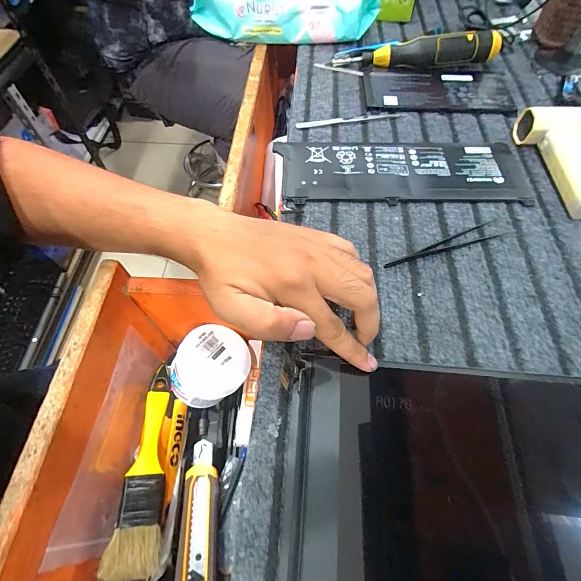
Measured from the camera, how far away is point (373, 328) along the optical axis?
0.770 feet

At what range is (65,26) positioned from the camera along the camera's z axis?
1.319m

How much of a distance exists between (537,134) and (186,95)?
0.809m

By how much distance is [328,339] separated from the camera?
0.726 feet

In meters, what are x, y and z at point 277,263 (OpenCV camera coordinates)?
(-0.008, -0.017, 0.211)

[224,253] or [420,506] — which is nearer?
[224,253]

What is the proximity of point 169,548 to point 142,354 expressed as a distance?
0.189 m

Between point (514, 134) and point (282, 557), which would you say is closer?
point (282, 557)

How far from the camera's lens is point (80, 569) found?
10.76 inches

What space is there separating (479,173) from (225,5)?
0.443 m

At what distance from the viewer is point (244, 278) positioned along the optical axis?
8.11 inches

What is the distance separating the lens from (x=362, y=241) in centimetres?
31.5

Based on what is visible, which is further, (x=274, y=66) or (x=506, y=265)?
(x=274, y=66)

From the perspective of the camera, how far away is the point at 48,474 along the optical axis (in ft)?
0.767

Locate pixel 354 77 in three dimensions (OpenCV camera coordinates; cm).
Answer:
(9.0, -29.9, 46.1)

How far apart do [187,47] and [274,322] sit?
92.0 centimetres

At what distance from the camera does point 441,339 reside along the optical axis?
26.5 cm

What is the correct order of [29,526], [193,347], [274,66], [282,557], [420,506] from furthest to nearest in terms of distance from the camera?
[420,506] → [274,66] → [193,347] → [29,526] → [282,557]

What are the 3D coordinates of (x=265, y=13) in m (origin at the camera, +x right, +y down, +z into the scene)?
(-0.036, -0.403, 0.476)

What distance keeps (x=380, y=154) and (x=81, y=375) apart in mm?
364

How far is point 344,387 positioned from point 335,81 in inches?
35.79

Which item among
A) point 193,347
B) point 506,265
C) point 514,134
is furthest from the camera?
point 514,134

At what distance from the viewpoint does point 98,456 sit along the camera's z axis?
29.0 cm
